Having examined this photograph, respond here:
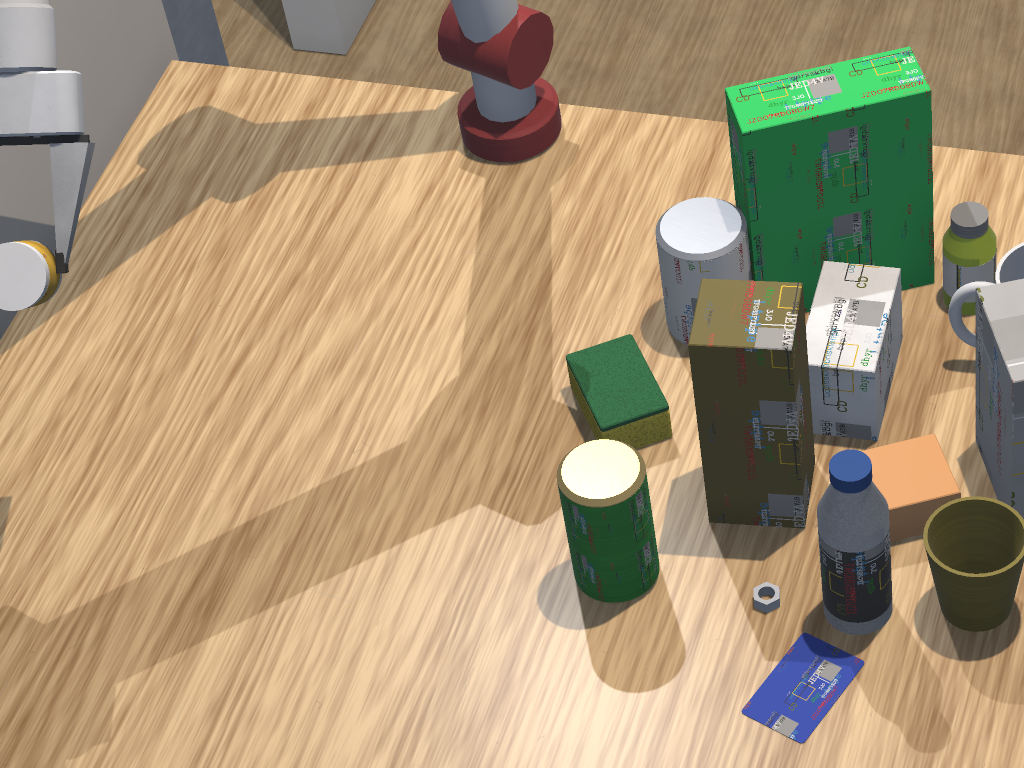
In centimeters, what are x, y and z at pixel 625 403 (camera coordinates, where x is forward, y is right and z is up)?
(201.7, 9.0, -1.6)

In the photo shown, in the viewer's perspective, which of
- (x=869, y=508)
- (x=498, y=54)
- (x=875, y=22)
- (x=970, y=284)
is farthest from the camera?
(x=875, y=22)

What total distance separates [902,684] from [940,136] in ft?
5.291

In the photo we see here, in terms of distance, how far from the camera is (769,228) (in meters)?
2.036

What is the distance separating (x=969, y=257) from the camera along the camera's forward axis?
2.039m

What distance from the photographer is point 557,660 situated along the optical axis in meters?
1.901

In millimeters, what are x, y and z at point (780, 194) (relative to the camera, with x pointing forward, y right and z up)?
(2012, 213, 150)

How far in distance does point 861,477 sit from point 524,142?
0.620m

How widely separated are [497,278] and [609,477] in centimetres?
38.1

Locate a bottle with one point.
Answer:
(968, 252)

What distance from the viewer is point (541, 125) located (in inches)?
89.43

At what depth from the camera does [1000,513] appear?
1.850m

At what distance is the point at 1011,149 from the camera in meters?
3.301

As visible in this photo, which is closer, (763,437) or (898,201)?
(763,437)

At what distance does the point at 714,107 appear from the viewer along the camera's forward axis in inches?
135.24

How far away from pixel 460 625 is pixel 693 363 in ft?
0.917

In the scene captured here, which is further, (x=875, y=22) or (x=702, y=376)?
(x=875, y=22)

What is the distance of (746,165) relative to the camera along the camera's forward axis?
1.984m
